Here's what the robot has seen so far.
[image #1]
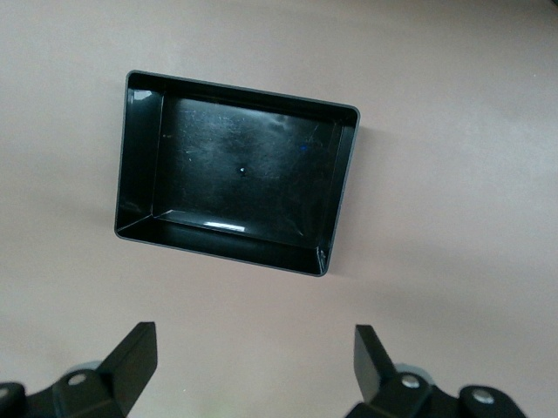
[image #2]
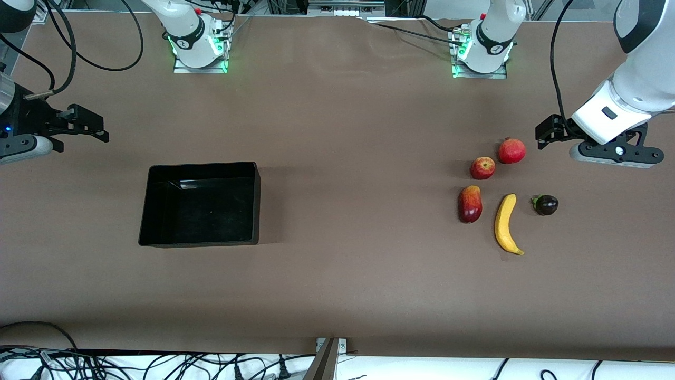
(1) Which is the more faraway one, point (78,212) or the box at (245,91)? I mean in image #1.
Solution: point (78,212)
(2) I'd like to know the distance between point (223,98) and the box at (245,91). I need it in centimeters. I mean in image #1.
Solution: 9.1
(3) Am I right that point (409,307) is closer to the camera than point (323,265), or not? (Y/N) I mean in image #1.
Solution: N.
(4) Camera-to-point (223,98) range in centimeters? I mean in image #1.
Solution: 54.3
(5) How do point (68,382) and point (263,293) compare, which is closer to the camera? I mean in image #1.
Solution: point (68,382)
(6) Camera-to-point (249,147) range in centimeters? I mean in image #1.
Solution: 56.3
